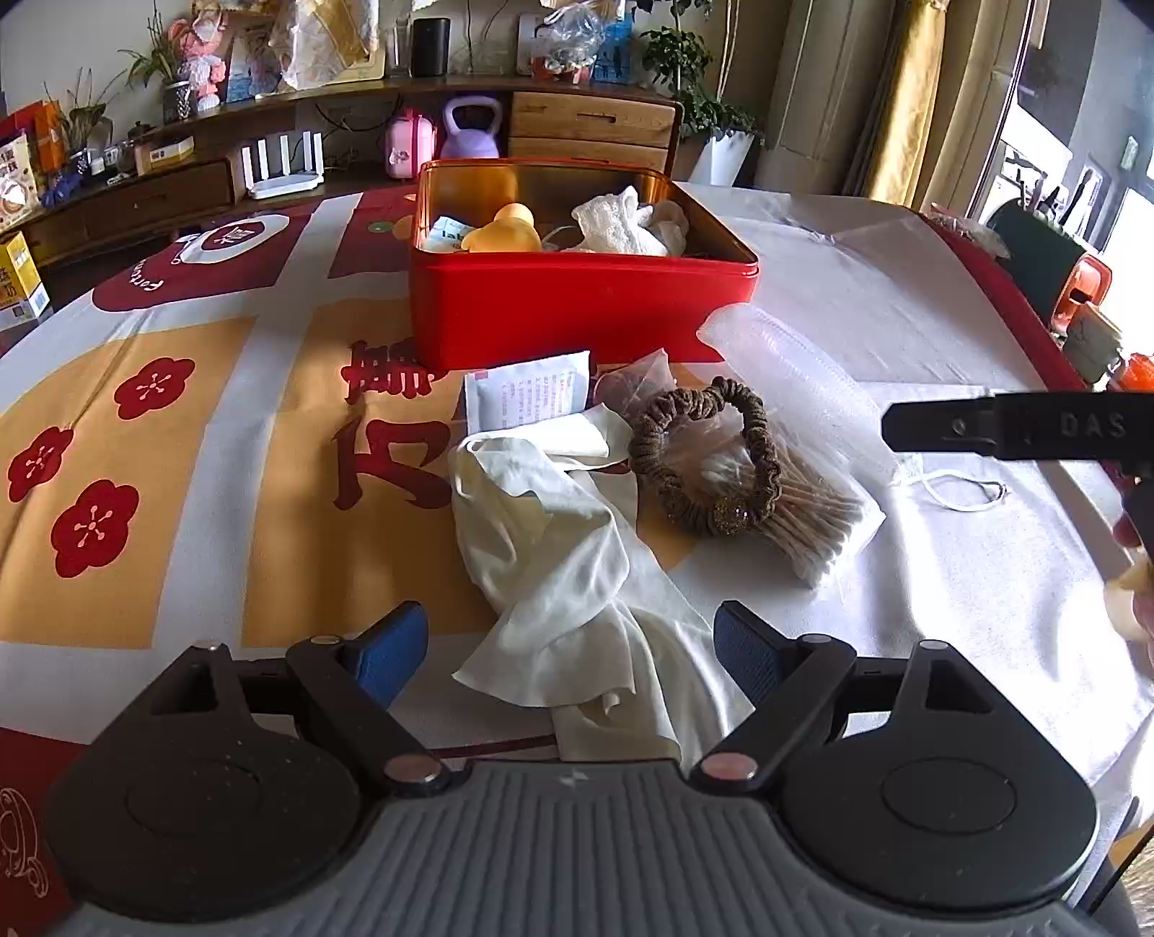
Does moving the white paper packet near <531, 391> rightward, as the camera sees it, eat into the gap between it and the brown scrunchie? yes
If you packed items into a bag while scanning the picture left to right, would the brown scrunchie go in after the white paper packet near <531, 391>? yes
